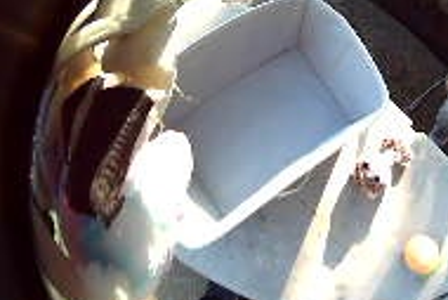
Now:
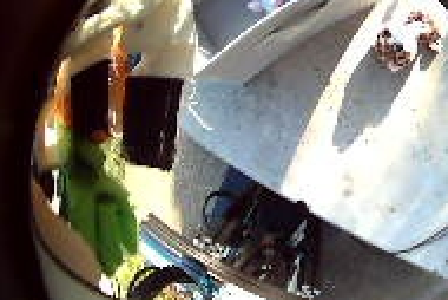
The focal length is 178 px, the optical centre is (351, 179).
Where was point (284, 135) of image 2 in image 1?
[278, 262]
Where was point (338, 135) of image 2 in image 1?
[328, 256]
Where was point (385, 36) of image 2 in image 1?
[364, 169]
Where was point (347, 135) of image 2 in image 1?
[336, 254]
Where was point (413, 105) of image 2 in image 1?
[390, 217]
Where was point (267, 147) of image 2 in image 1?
[263, 273]
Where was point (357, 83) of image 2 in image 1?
[340, 210]
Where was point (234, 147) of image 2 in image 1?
[228, 273]
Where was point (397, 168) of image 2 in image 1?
[383, 271]
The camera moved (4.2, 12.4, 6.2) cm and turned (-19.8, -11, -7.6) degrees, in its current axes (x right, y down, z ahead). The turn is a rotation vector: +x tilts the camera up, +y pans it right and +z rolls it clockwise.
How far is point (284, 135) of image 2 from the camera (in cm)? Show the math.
Same point in image 1: (278, 262)
Lens distortion: too large to triangulate
Depth by eye ≈ 36.2 cm
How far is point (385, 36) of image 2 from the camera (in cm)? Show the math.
Same point in image 1: (364, 169)
Lens distortion: too large to triangulate
Depth by eye ≈ 26.0 cm
